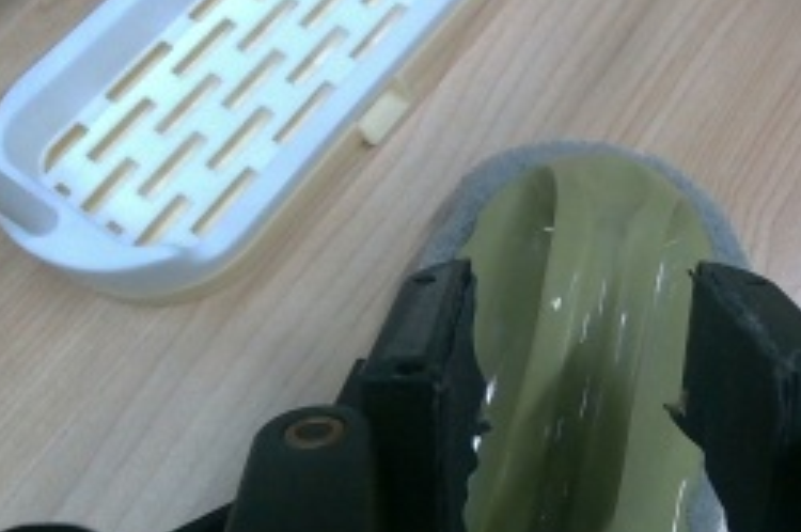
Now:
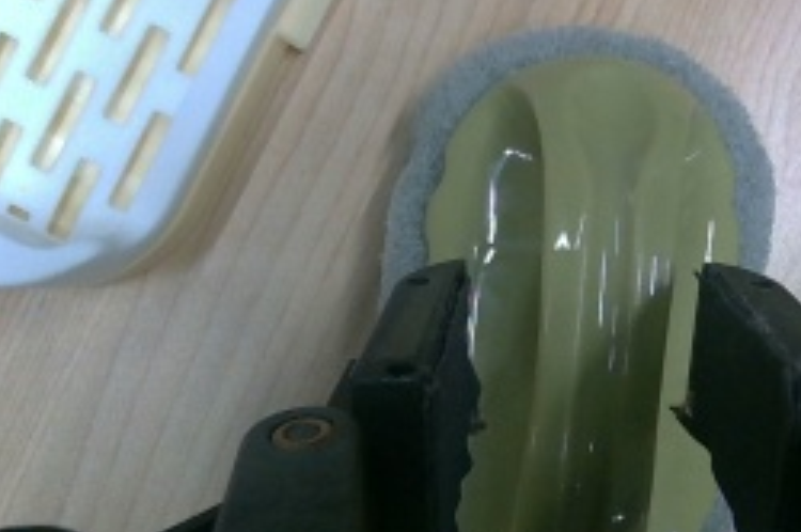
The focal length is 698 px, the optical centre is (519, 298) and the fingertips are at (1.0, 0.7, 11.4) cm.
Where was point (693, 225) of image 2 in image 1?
[670, 295]
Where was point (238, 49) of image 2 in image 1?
[323, 131]
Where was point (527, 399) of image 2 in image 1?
[507, 432]
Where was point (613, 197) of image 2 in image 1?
[605, 249]
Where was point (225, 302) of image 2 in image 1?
[263, 335]
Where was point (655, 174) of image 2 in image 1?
[640, 234]
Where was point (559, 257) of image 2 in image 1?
[551, 316]
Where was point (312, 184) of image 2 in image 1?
[358, 248]
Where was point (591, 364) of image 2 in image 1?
[566, 406]
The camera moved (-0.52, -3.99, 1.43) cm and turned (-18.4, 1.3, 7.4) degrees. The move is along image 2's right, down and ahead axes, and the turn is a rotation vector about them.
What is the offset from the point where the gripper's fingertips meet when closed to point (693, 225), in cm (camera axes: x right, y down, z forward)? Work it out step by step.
Same point in image 1: (670, 295)
Lens distortion: small
Corrected for the turn = (670, 295) rotated by (18.4, -1.3, -7.4) degrees = (645, 44)
Parallax in y = 44 - 225 = -181 px
Pixels from centre = 44 - 298 = -254 px
Depth = (focal length * move down - pixels from centre * move ahead) / parallax = (698 * (-3.99) - (-254) * 1.43) / (-181) = (-2785.02 - (-363.22)) / (-181) = -2421.8 / (-181) = 13.4 cm
Right of the camera = (x - centre x) * depth / focal length = (693 - 519) * 13.4 / 698 = 3.3 cm
Down from the camera = (y - centre y) * depth / focal length = (225 - 298) * 13.4 / 698 = -1.4 cm
Offset = (right, down, depth) - fingertips = (3.3, -1.4, 13.4) - (1.0, 0.7, 11.4) = (2.3, -2.1, 2.0) cm
Between the fingers? no
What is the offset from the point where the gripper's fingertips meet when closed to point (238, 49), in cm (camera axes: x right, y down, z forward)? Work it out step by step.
Same point in image 1: (323, 131)
Lens distortion: small
Corrected for the turn = (323, 131) rotated by (18.4, -1.3, -7.4) degrees = (239, -103)
Parallax in y = -103 - 49 = -152 px
Pixels from centre = -103 - 298 = -401 px
Depth = (focal length * move down - pixels from centre * move ahead) / parallax = (698 * (-3.99) - (-401) * 1.43) / (-152) = (-2785.02 - (-573.43)) / (-152) = -2211.59 / (-152) = 14.5 cm
Right of the camera = (x - centre x) * depth / focal length = (238 - 519) * 14.5 / 698 = -5.8 cm
Down from the camera = (y - centre y) * depth / focal length = (49 - 298) * 14.5 / 698 = -5.2 cm
Offset = (right, down, depth) - fingertips = (-5.8, -5.2, 14.5) - (1.0, 0.7, 11.4) = (-6.8, -5.9, 3.1) cm
Between the fingers? no
